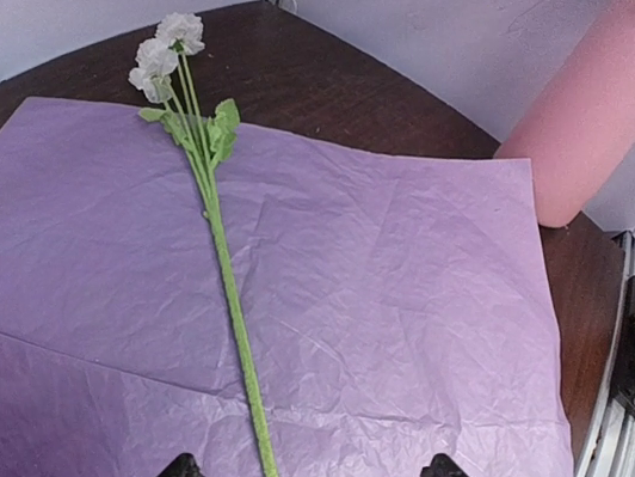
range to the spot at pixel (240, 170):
34.6 cm.
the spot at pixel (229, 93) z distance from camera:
41.6 cm.
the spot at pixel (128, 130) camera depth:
34.5 cm.
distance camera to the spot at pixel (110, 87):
38.2 cm.
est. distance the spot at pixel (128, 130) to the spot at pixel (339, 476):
34.0 cm.
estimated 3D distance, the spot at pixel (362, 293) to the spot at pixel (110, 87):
34.5 cm.
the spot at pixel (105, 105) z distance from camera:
36.2 cm.
